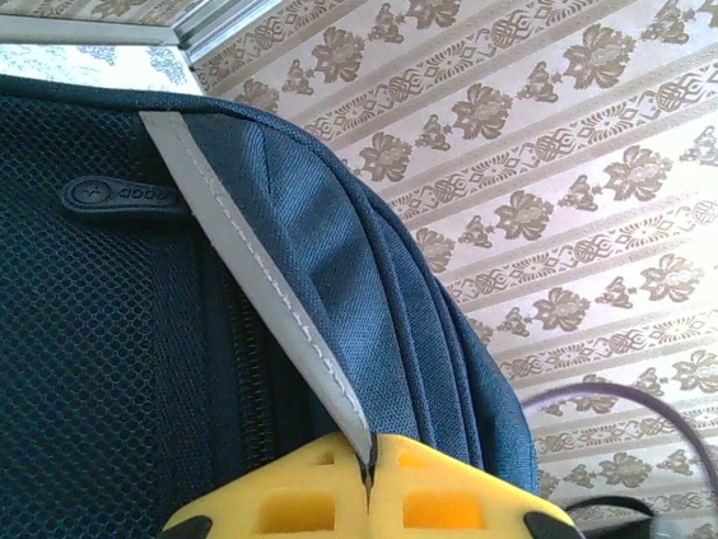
How far is the spot at pixel (171, 445) from me, looking through this camera? Use a full sentence. -> The spot at pixel (171, 445) has a depth from the camera of 3.9 inches.
Estimate the camera's range to the spot at pixel (509, 223). Use a full sentence. -> The scene depth at the spot at pixel (509, 223) is 25.4 inches.
How much distance lies between the spot at pixel (171, 445) and the spot at pixel (714, 297), point to point? Use a full sentence. -> The real-world distance between the spot at pixel (171, 445) and the spot at pixel (714, 297) is approximately 27.4 inches.
What distance separates the spot at pixel (71, 412) from the camera? Use a full sentence. -> The z-distance from the camera to the spot at pixel (71, 412) is 3.8 inches.
i need the depth for the spot at pixel (253, 27)
Use a full sentence. -> Along the camera's viewing axis, the spot at pixel (253, 27) is 25.6 inches out.
Figure out whether the spot at pixel (714, 297) or the spot at pixel (565, 530) is nearer the camera. Use a full sentence. -> In the depth comparison of the spot at pixel (565, 530) and the spot at pixel (714, 297), the closer one is the spot at pixel (565, 530).
